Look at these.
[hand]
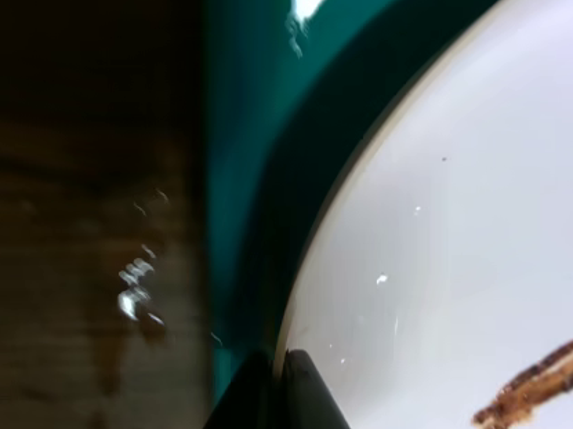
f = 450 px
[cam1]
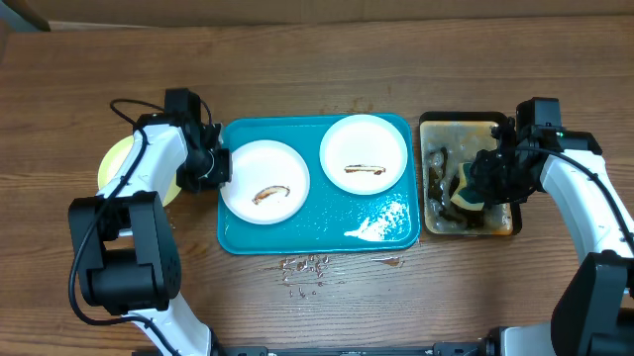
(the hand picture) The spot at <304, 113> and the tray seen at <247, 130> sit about 1.3 centimeters from each other.
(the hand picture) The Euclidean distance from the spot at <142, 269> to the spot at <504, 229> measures 9.4 centimeters.
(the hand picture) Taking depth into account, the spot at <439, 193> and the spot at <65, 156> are 8.7 centimeters apart.
